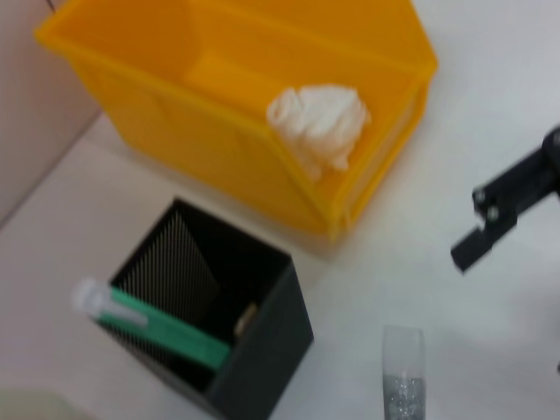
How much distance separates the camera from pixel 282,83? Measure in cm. It's 44.6 cm away.
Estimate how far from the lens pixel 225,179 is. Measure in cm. Depth: 37.4 cm.
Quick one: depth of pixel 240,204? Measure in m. Maybe 0.400 m.
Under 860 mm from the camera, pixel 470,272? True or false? True.
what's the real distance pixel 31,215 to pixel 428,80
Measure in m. Roughly 0.312 m in a straight line.
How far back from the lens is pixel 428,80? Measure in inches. Depth: 14.1 in.
